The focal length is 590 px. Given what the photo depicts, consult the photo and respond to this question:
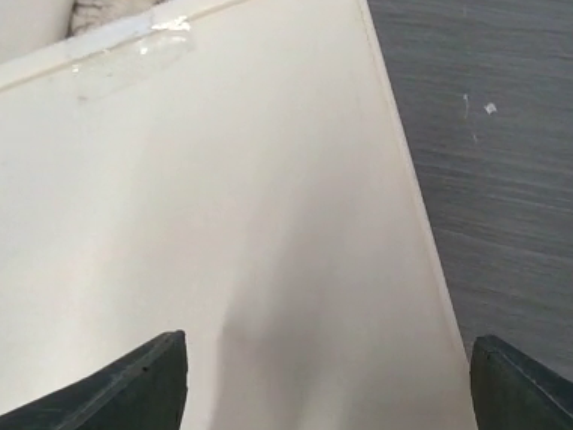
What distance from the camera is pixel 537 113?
40.2cm

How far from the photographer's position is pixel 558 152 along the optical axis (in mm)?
390

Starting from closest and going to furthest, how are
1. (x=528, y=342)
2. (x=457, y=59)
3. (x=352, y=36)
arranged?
(x=352, y=36) < (x=528, y=342) < (x=457, y=59)

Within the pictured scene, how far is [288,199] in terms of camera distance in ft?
0.578

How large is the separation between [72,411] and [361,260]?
9.2cm

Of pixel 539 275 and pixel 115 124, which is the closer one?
pixel 115 124

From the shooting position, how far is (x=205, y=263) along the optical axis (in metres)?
0.178

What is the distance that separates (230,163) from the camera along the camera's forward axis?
185mm

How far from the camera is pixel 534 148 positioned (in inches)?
15.59

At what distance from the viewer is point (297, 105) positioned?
184 millimetres

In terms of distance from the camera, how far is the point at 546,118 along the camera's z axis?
0.399 m

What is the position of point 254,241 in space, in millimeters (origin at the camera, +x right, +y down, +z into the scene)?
(-9, 8, 176)

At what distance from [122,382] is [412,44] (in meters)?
0.390

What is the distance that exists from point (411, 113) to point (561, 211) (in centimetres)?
12.6

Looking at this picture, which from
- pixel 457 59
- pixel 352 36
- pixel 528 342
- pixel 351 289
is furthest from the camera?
pixel 457 59

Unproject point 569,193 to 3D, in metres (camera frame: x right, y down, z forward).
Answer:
(0.188, -0.015, 0.381)

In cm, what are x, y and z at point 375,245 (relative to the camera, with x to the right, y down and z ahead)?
(2.5, 0.9, 16.5)

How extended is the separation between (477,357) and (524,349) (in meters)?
0.254

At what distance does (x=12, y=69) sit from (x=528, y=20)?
1.143 ft

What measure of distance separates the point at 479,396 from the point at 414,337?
26 mm

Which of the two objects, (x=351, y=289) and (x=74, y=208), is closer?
(x=351, y=289)

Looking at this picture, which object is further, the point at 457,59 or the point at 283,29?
the point at 457,59

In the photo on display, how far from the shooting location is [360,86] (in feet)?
0.589
